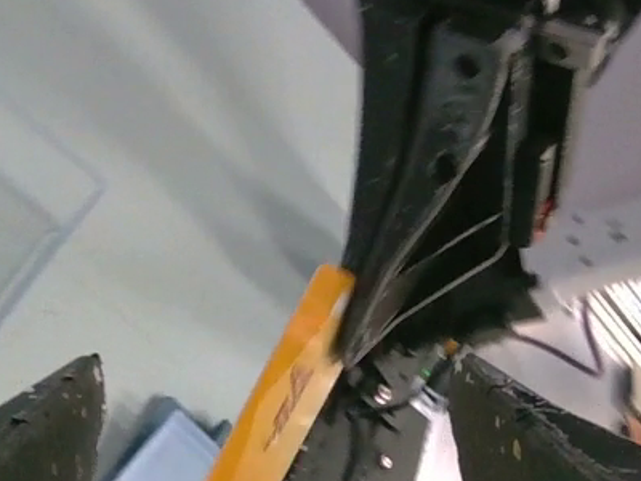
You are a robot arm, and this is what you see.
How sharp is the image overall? Blurry and low resolution.
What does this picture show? It shows a close-up of a black mechanical part beside an orange and yellow object, over a pale surface.
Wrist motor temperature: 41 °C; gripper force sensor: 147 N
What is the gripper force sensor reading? The gripper force sensor reads 147 N.
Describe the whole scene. A black mechanical part with thin wires or cords along it reaches down from the top of the view, next to an orange and yellow object with dark markings. Behind them is a pale surface with soft shadows, and a light blue object sits near the bottom. Dark, rough-textured shapes are at the lower left and lower right, and the right side has blurry small dark spots and a thin dark cable.
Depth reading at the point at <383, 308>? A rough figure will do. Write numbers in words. two hundred forty-six millimetres
